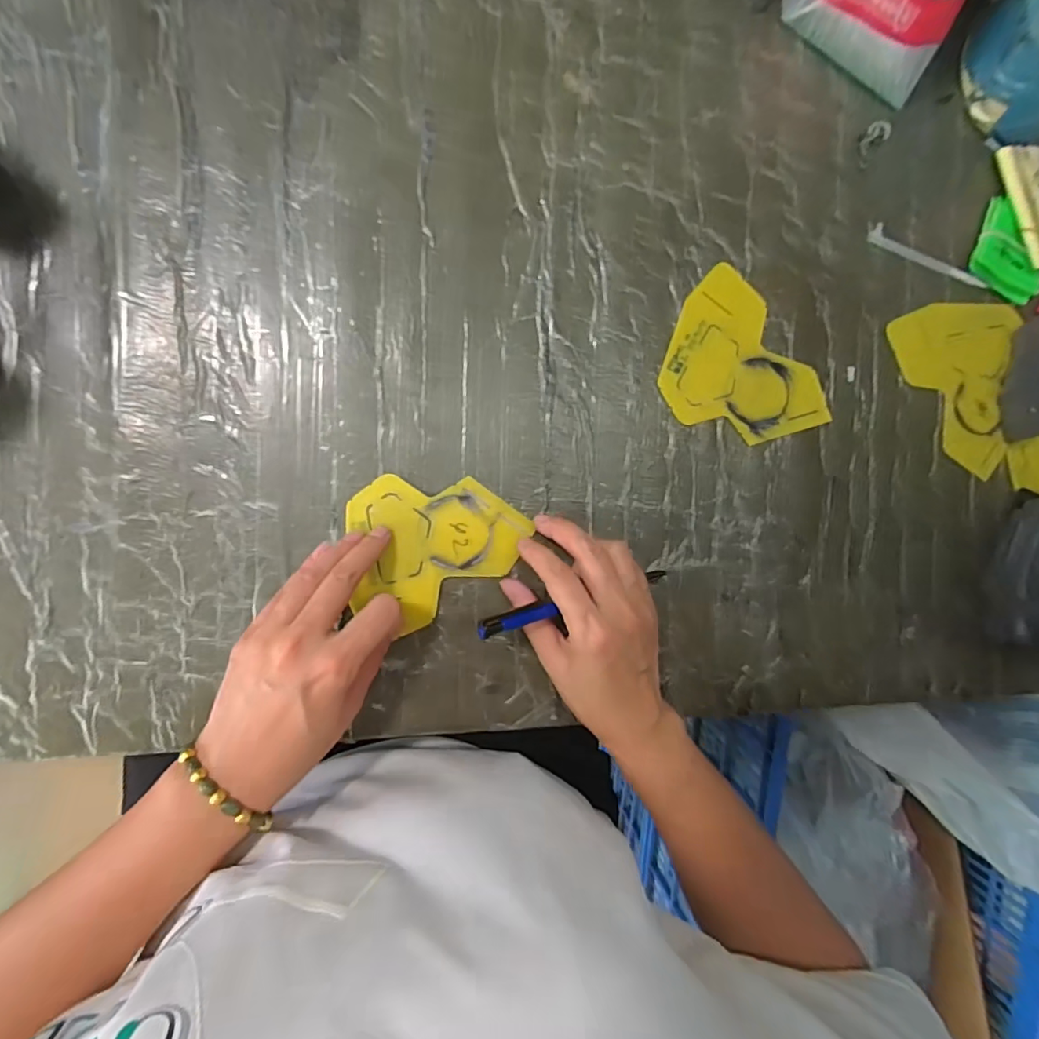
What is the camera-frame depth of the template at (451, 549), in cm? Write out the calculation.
Edge pixels: (344, 529), (534, 529)
Real size across the view ~ 12.5 cm
Size in the image = 534 - 344 = 190 px
Focal length ~ 530 px
Depth = focal length * real size / size in the image = 530 * 12.5 / 190 = 34.9 cm
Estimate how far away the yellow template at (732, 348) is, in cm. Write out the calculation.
Edge pixels: (713, 266), (826, 424)
Real size across the view ~ 13.8 cm
Size in the image = sqrt((826 - 713)**2 + (424 - 266)**2) = 194 px
Depth = focal length * real size / size in the image = 530 * 13.8 / 194 = 37.7 cm
